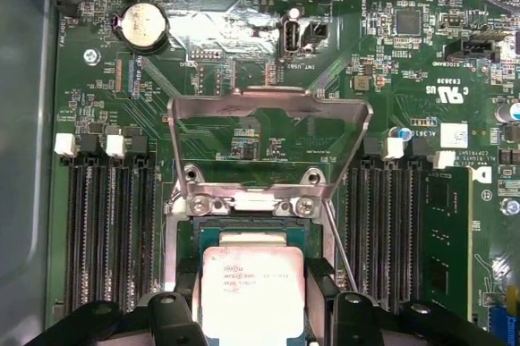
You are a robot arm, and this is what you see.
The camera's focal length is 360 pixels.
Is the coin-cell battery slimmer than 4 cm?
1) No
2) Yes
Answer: 2)
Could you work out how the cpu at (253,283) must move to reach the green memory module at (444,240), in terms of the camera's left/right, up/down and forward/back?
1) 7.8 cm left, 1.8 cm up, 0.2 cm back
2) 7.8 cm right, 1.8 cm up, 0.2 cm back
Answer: 2)
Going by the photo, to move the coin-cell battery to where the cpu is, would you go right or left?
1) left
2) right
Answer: 2)
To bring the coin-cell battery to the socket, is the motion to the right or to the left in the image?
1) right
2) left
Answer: 1)
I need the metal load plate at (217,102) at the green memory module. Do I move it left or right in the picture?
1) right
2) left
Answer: 1)
